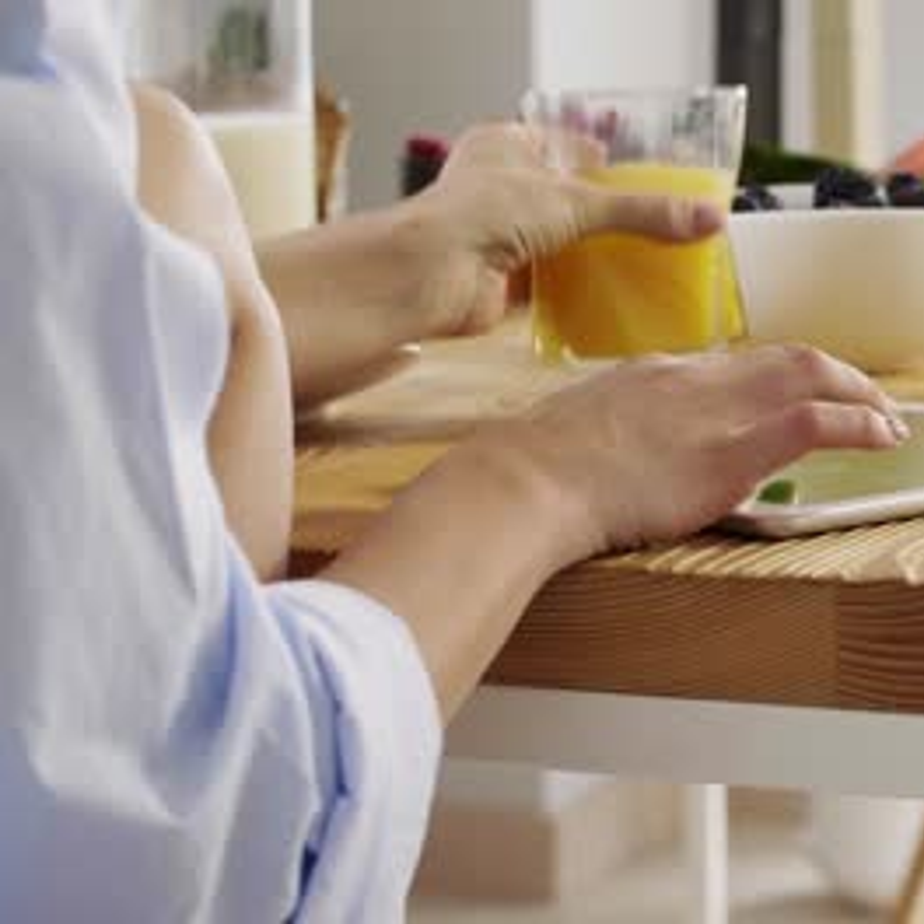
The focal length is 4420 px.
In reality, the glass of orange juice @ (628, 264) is 0.3 feet wide.
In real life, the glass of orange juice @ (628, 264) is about 0.4 feet long.
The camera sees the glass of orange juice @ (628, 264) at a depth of 6.6 feet.
